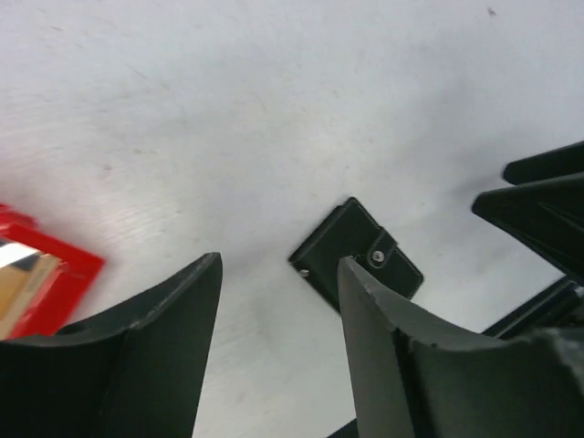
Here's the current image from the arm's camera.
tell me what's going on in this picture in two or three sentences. a small flat black item is lying on a plain pale surface, right by the tip of one of two dark gripper fingers. something with a red edge and a tan part inside pokes in at the left, and more dark pointed shapes come in from the right.
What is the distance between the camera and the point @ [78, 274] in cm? Roughly 21.4 cm
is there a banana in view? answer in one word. no
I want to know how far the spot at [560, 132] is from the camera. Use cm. Roughly 42.9 cm
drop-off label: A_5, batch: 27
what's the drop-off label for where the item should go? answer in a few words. A_5
